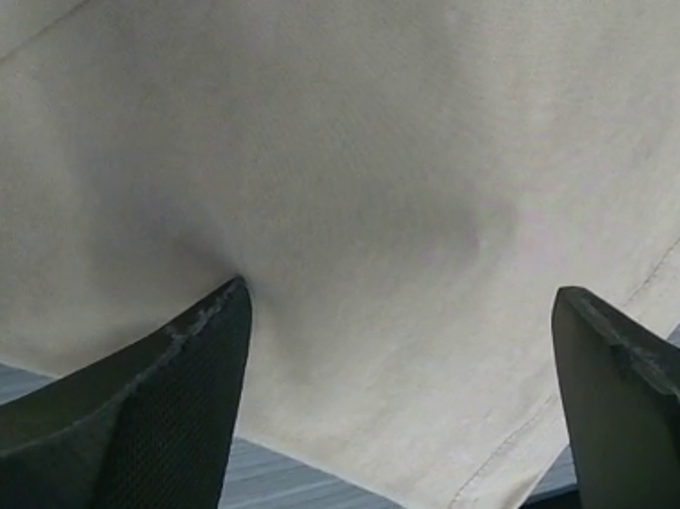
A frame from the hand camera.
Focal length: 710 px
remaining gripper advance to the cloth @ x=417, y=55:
33mm
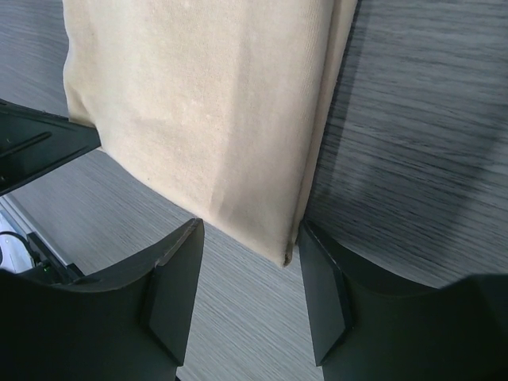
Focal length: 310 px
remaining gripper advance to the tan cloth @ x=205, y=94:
55mm
